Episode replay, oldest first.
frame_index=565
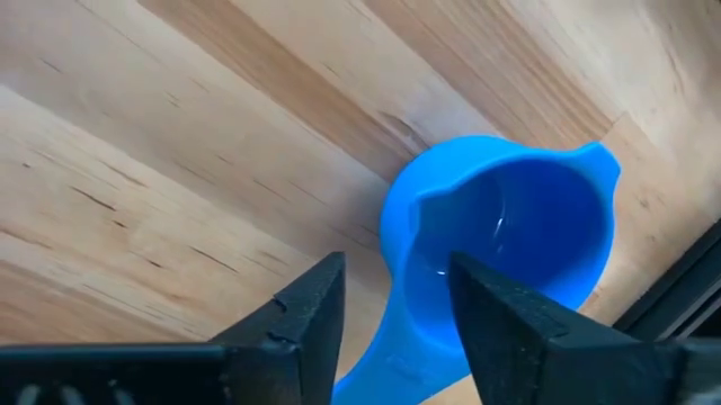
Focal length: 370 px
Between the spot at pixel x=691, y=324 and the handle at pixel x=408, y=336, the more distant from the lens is the spot at pixel x=691, y=324.
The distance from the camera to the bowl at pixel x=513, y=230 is 0.159 m.
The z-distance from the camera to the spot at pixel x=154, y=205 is 0.131 m.
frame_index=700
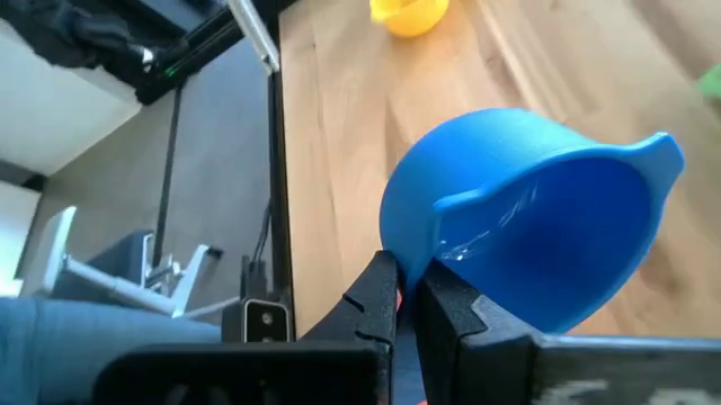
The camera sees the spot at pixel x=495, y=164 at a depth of 0.087 m.
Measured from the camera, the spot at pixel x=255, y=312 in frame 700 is 0.274 m away.
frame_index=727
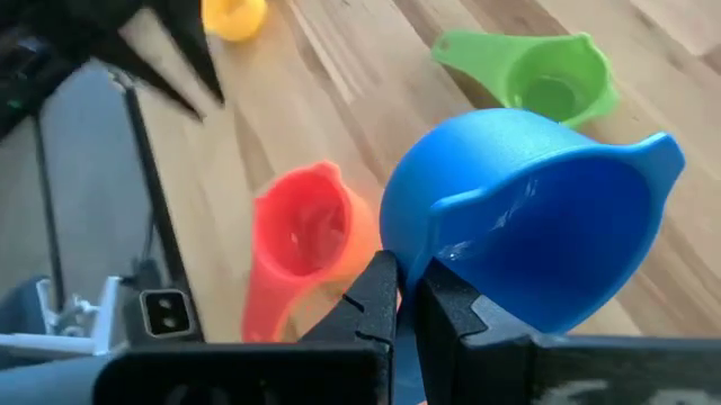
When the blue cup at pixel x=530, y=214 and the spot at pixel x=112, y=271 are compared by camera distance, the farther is the spot at pixel x=112, y=271.
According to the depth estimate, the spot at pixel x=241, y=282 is 0.342 m from the camera.
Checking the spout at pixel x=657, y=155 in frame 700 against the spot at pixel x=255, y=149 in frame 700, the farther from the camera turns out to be the spot at pixel x=255, y=149 in frame 700.
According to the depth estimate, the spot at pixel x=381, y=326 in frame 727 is 0.063 m from the camera.
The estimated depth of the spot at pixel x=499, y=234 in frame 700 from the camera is 0.146 m.
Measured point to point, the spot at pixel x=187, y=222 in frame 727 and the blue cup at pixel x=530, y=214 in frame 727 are 0.351 m apart.
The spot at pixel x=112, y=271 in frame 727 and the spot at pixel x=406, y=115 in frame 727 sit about 1.765 m from each other.
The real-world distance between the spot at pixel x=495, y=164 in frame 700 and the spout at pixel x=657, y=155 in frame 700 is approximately 0.041 m.
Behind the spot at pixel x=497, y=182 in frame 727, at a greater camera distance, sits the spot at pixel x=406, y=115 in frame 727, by 0.233 m.
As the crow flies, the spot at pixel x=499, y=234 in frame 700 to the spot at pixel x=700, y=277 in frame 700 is 0.132 m.
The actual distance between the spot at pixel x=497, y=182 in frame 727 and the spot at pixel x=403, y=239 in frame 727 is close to 0.028 m.
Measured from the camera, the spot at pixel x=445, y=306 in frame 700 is 0.070 m away.
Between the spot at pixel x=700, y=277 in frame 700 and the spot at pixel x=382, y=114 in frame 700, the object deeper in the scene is the spot at pixel x=382, y=114 in frame 700.
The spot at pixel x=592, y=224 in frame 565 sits 0.124 m from the camera.
